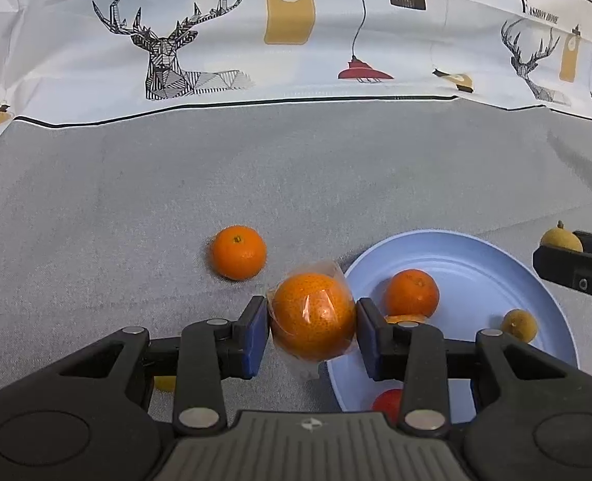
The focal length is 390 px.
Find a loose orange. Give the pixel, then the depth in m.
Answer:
[239, 252], 0.258 m

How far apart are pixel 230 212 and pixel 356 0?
350 mm

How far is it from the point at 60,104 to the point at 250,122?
0.215 metres

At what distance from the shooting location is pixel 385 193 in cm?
34.4

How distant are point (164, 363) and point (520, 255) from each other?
0.338 metres

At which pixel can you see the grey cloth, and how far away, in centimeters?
(118, 188), 29.8 centimeters

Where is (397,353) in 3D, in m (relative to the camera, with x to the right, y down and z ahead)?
(0.027, 0.031, 0.099)

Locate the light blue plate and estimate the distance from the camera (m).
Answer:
(474, 265), 0.293 m

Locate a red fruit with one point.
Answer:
(388, 402)

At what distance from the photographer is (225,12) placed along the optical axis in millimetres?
409

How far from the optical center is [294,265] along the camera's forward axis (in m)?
0.287

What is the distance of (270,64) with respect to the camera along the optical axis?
1.448 feet

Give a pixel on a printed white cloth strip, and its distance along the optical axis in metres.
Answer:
(325, 39), 0.457 metres

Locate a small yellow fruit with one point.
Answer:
[164, 383]

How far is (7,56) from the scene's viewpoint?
0.343 meters

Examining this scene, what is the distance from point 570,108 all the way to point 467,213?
18.62 inches

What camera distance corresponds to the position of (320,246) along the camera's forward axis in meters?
0.299

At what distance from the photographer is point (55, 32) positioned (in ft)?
1.163

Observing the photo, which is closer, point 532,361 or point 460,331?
point 532,361

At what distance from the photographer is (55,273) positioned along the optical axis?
0.788 feet

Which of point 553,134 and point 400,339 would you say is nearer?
point 400,339

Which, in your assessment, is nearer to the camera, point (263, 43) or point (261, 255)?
point (261, 255)

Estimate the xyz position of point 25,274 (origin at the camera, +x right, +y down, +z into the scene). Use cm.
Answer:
(-20.2, 2.9, 23.3)
